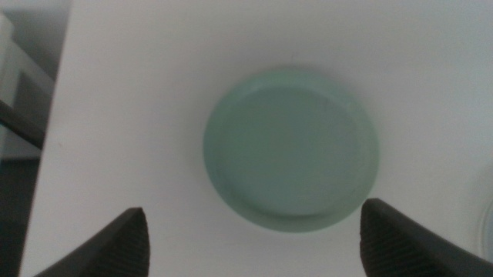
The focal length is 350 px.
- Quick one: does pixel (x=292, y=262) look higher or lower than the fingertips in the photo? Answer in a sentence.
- In the photo, pixel (x=292, y=262) appears lower than the fingertips.
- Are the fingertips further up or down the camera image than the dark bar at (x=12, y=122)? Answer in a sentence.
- In the camera image, the fingertips appear further down.
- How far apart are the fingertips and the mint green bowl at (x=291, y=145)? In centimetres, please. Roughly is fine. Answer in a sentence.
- Right now, the mint green bowl at (x=291, y=145) is 27 centimetres from the gripper tips.
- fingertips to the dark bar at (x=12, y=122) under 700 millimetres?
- yes
